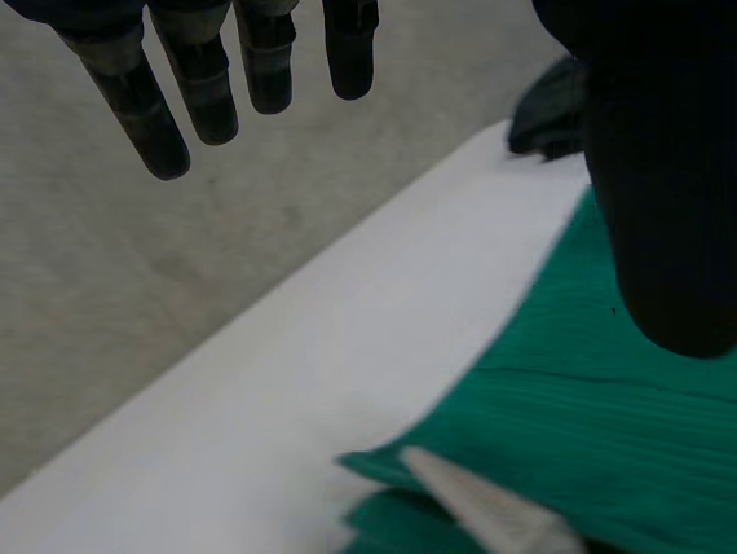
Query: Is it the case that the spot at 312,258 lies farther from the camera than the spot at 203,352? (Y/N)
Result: Y
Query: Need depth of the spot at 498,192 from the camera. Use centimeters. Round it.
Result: 58
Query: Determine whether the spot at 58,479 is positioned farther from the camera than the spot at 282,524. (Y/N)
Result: Y
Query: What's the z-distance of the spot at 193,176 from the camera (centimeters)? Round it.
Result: 66
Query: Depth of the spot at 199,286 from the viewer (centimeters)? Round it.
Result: 66
